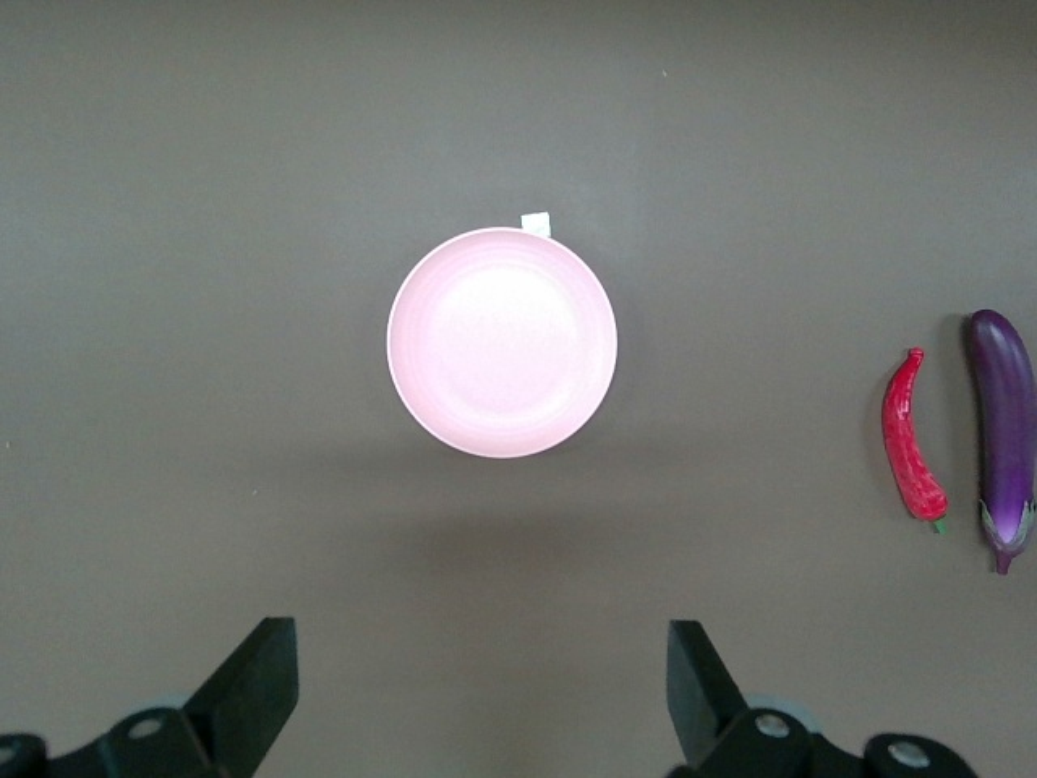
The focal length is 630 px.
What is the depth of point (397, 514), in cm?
58.5
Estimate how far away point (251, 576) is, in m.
0.59
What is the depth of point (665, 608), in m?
0.60
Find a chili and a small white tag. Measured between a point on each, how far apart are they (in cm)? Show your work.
Chili: at (913, 457), depth ≈ 57.3 cm
Small white tag: at (535, 224), depth ≈ 55.4 cm
Offset in the image plane ≈ 40.5 cm
Depth offset = 57.3 - 55.4 = 1.9 cm
Total distance = sqrt(offset in the image plane^2 + depth offset^2) = sqrt(40.5^2 + 1.9^2) = 40.5 cm
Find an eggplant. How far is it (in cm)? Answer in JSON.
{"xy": [1005, 431], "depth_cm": 55.9}
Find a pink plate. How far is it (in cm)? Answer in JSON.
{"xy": [501, 342], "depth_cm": 56.2}
